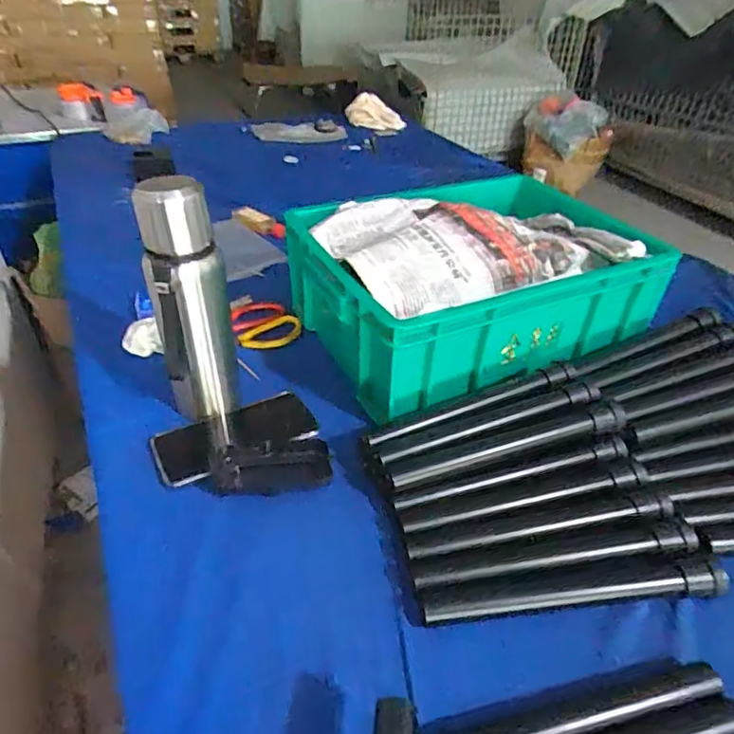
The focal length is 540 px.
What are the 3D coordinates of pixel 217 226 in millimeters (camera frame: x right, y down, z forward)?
(-260, -245, 935)

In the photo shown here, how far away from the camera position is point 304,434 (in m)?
0.558

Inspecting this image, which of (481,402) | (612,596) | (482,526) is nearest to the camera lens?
(612,596)

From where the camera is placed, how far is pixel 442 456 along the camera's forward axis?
50.4cm

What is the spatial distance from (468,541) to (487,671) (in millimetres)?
100

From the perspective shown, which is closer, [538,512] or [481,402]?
[538,512]

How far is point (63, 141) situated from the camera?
1.383m

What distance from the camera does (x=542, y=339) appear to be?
24.12 inches

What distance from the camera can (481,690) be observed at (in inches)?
15.09

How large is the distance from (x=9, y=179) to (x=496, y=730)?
1.627 meters

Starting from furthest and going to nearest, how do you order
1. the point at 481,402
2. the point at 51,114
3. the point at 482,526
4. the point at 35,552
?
the point at 51,114
the point at 35,552
the point at 481,402
the point at 482,526

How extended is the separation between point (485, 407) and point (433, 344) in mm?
86

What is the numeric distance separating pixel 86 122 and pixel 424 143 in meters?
0.931

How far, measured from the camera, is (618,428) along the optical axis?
21.22 inches

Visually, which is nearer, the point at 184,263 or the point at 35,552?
the point at 184,263

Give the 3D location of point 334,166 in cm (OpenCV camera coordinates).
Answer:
(-8.0, -49.3, 132.0)

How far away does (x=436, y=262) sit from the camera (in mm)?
591

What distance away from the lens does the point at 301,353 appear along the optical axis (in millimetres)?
705

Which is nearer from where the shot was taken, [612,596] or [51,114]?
[612,596]

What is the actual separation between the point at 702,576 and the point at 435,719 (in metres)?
0.244

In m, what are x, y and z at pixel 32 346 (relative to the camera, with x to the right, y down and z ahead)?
(-0.802, -0.049, 1.290)

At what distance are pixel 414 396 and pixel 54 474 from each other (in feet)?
3.711

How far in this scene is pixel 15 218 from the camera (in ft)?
4.763
